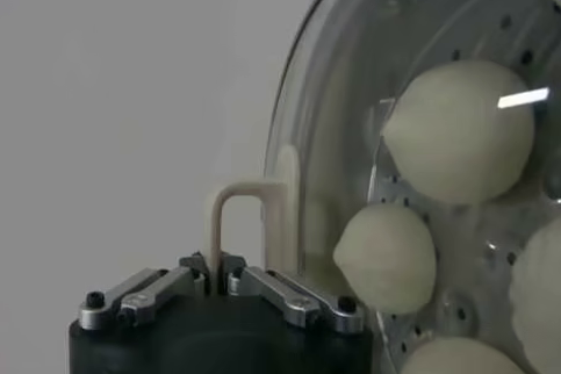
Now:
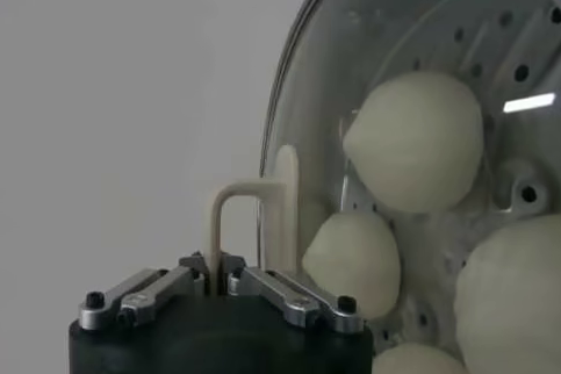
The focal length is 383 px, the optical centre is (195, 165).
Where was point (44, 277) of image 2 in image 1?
[60, 271]
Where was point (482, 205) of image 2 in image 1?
[532, 195]
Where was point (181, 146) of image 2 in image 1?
[199, 142]
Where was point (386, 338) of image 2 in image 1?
[418, 334]
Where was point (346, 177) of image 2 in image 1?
[374, 170]
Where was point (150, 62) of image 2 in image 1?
[168, 56]
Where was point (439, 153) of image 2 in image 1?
[487, 142]
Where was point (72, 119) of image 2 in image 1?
[90, 112]
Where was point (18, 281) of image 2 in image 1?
[33, 275]
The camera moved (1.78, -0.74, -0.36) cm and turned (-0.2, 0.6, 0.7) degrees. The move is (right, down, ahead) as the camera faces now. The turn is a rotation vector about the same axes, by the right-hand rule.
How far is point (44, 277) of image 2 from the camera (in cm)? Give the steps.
In image 1: (60, 271)
Lens distortion: small
Without the rotation = (60, 271) rotated by (0.2, -0.6, -0.7) degrees = (57, 272)
Shift in x = 57 - 44 = 13 px
Pixels from centre = 57 - 195 = -138 px
Depth = (focal length * move right - pixels from centre * move ahead) / shift = (383 * 1.78 - (-138) * (-0.36)) / 13 = (681.74 - 49.68) / 13 = 632.06 / 13 = 48.6 cm
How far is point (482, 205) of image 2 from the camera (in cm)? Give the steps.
In image 1: (532, 195)
Lens distortion: small
Without the rotation = (532, 195) rotated by (0.2, -0.6, -0.7) degrees = (525, 189)
Shift in x = 525 - 482 = 43 px
Pixels from centre = 525 - 195 = 330 px
Depth = (focal length * move right - pixels from centre * move ahead) / shift = (383 * 1.78 - 330 * (-0.36)) / 43 = (681.74 - (-118.8)) / 43 = 800.54 / 43 = 18.6 cm
